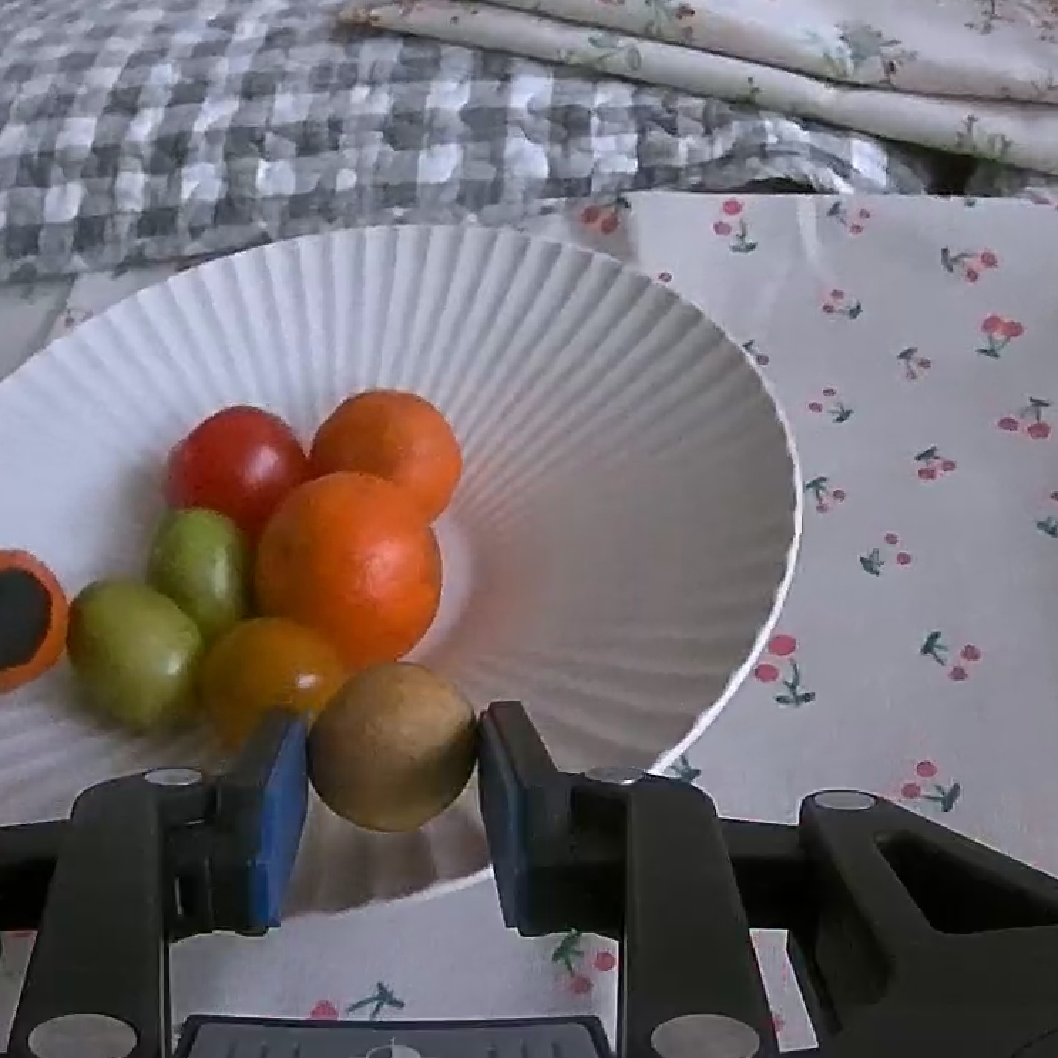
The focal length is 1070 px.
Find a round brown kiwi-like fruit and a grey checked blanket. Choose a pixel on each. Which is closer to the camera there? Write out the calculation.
Round brown kiwi-like fruit: at (396, 745), depth ≈ 13.1 cm
Grey checked blanket: at (54, 133), depth ≈ 40.4 cm
Depths: 13.1 < 40.4
Closer: round brown kiwi-like fruit
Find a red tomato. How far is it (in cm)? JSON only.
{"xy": [235, 467], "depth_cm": 24.6}
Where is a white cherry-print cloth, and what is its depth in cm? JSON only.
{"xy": [1037, 489], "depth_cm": 22.5}
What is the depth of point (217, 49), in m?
0.421
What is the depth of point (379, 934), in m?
0.189
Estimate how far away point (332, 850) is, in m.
0.171
